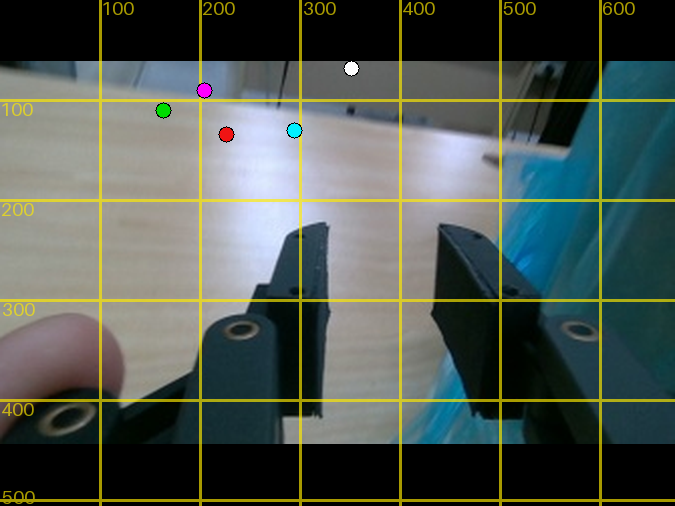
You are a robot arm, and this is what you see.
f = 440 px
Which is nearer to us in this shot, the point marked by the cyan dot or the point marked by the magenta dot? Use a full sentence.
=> Of the two, the point marked by the cyan dot and the point marked by the magenta dot, the one nearest the camera is the point marked by the cyan dot.
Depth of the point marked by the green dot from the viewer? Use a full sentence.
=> As far as I can tell, the point marked by the green dot is 41 cm from the camera.
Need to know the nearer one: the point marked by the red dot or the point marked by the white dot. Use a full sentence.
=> Between the point marked by the red dot and the point marked by the white dot, the one closer to the camera is the point marked by the red dot.
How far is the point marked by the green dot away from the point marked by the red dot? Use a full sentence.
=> The segment joining the point marked by the green dot and the point marked by the red dot has a length of 7 cm.
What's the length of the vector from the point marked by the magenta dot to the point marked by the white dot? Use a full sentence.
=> The real-world distance between the point marked by the magenta dot and the point marked by the white dot is approximately 114 cm.
